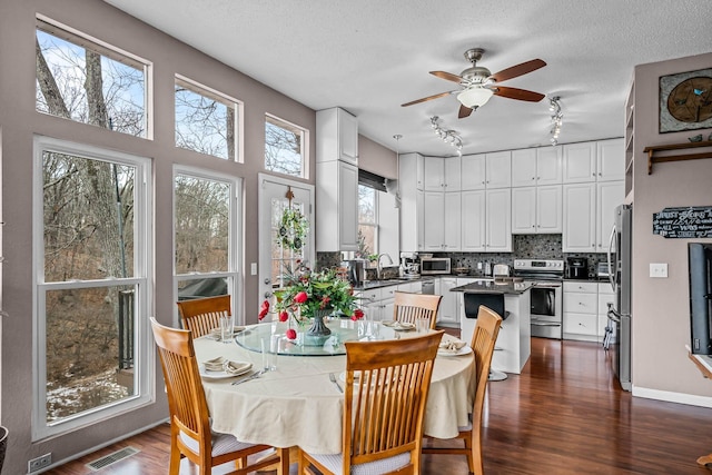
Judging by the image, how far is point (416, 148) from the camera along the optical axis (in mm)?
6637

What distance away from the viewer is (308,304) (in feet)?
7.29

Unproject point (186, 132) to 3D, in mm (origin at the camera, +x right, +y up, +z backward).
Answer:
(-1368, 843, -3439)

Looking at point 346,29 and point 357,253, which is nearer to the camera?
point 346,29

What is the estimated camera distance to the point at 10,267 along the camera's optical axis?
2.29 meters

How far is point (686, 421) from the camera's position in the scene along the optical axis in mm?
3170

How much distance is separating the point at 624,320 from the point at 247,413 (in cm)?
363

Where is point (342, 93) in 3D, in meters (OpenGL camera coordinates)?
(-0.14, 1.46, -4.33)

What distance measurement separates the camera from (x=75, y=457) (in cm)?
256

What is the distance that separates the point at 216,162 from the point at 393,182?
3.85m

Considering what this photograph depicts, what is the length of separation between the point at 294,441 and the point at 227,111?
3052 mm

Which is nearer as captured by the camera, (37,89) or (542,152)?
(37,89)

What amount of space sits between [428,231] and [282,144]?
11.1 feet

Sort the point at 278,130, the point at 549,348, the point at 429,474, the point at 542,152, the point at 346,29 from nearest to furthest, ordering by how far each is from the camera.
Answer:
the point at 429,474 → the point at 346,29 → the point at 278,130 → the point at 549,348 → the point at 542,152

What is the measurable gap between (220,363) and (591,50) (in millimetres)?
3502

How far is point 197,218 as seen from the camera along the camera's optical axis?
11.4 feet

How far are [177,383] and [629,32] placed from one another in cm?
369

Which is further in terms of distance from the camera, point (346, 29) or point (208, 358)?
point (346, 29)

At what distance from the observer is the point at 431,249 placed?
7.07 metres

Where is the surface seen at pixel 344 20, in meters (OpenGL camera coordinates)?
(-0.08, 1.49, -2.94)

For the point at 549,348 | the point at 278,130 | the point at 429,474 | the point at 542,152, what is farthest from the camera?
the point at 542,152

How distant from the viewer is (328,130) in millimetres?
4797

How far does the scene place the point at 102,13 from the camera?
276cm
